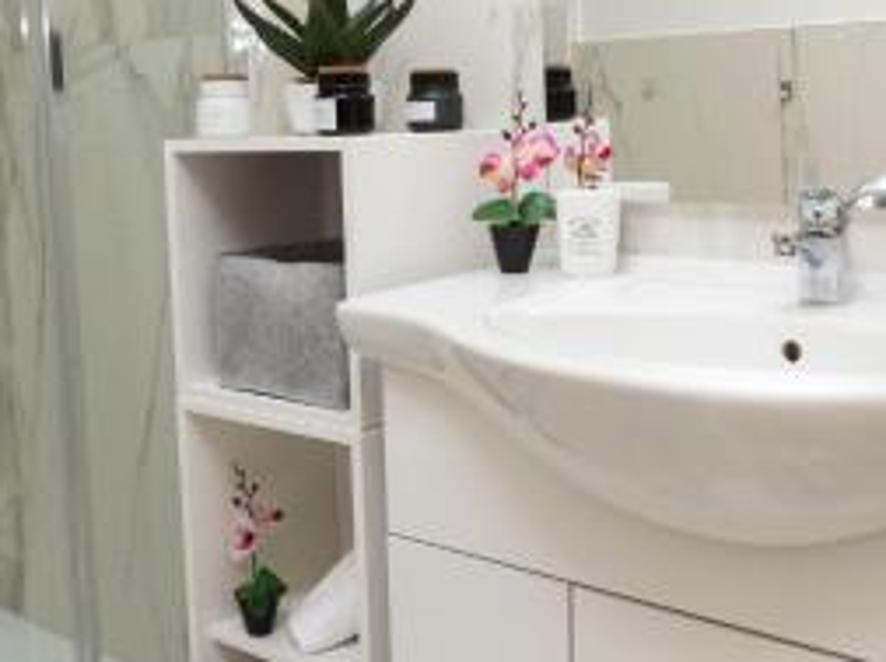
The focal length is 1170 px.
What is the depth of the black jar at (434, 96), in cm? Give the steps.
Endpoints: (434, 68), (434, 131)
Actual size ≈ 8.6 cm
Apparent size = 131 - 68 = 63 px
Distance = focal length × actual size / apparent size = 1170 × 8.6 / 63 = 159.7 cm
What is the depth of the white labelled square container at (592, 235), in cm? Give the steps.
Endpoints: (588, 187), (588, 277)
Actual size ≈ 11.3 cm
Apparent size = 277 - 187 = 90 px
Distance = focal length × actual size / apparent size = 1170 × 11.3 / 90 = 146.9 cm
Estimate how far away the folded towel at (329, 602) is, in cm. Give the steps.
Endpoints: (290, 642), (362, 571)
Actual size ≈ 13.6 cm
Apparent size = √((362 - 290)² + (642 - 571)²) = 101 px
Distance = focal length × actual size / apparent size = 1170 × 13.6 / 101 = 157.5 cm
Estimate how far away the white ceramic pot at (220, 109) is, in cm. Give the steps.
Endpoints: (223, 73), (223, 136)
Actual size ≈ 8.9 cm
Apparent size = 136 - 73 = 63 px
Distance = focal length × actual size / apparent size = 1170 × 8.9 / 63 = 165.3 cm
